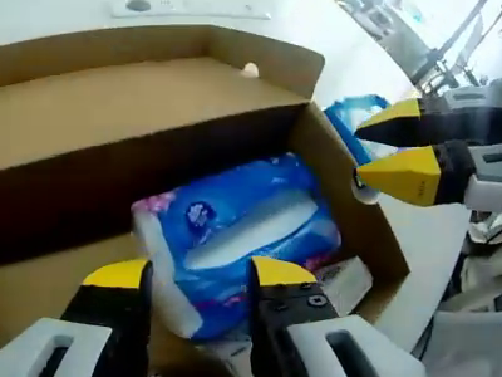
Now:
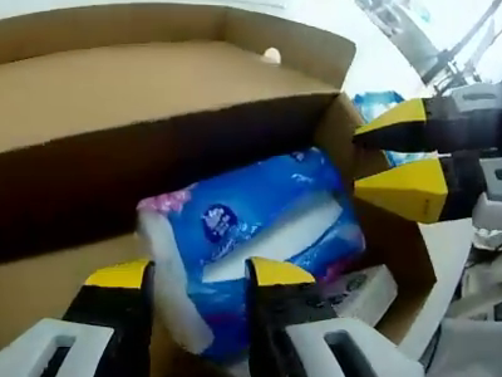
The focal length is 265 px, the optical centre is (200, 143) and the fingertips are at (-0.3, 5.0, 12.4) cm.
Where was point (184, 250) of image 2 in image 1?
[171, 243]
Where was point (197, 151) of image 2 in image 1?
[184, 158]
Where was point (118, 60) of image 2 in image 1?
[112, 81]
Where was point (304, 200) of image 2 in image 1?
[278, 198]
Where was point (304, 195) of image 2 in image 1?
[278, 194]
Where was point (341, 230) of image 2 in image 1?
[317, 226]
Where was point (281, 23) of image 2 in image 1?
[258, 39]
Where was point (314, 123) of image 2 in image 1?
[288, 131]
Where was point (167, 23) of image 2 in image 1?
[155, 42]
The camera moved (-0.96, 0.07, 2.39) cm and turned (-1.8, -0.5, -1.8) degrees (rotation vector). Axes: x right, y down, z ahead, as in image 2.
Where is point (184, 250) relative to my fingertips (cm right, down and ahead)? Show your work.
Same point in image 1: (171, 243)
Lens distortion: small
With the camera's turn undone = (171, 243) rotated by (1.8, 0.5, 1.8) degrees = (171, 233)
Disparity in y = 233 − 250 = -17 px
Pixels from centre = 233 − 143 = 90 px
Depth = (focal length × move down − pixels from centre × move ahead) ÷ disparity = (265 × 0.07 − 90 × 2.39) ÷ (-17) = (18.55 − 215.1) ÷ (-17) = -196.55 ÷ (-17) = 11.6 cm
Right of the camera ≈ -0.8 cm
Down from the camera ≈ 4.9 cm
From the fingertips = (right, down, depth) − fingertips = (-0.8, 4.9, 11.6) − (-0.3, 5.0, 12.4) = (-0.5, -0.1, -0.8) cm
Would closing now pinch that exact spot? yes
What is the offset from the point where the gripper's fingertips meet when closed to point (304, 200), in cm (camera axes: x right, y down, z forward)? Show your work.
Same point in image 1: (278, 198)
Lens distortion: too large to triangulate
Estimated depth ≈ 14.8 cm
Right of the camera ≈ 6.2 cm
Down from the camera ≈ 3.4 cm
From the fingertips = (right, down, depth) − fingertips = (6.2, 3.4, 14.8) − (-0.3, 5.0, 12.4) = (6.5, -1.6, 2.4) cm
Would closing now pinch that exact spot? no
